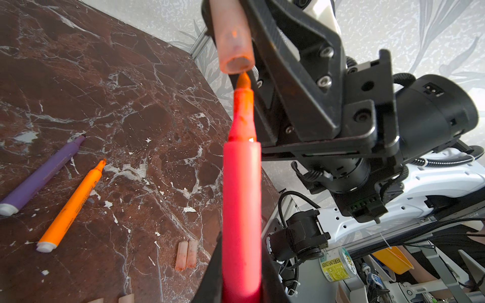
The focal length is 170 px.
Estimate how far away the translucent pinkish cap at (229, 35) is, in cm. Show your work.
Actual span ≈ 1.5 cm
Opposite edges: (214, 38), (250, 33)
Span in pixels = √((250 - 214)² + (38 - 33)²) = 36 px
Depth = focal length · actual span / span in pixels = 170 · 1.5 / 36 = 7.1 cm
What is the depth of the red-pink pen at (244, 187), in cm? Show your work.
Actual span ≈ 1.4 cm
Opposite edges: (223, 187), (261, 187)
Span in pixels = 261 - 223 = 38 px
Depth = focal length · actual span / span in pixels = 170 · 1.4 / 38 = 6.3 cm
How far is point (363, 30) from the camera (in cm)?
54.8
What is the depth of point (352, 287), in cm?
62.9
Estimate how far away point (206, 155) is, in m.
0.465
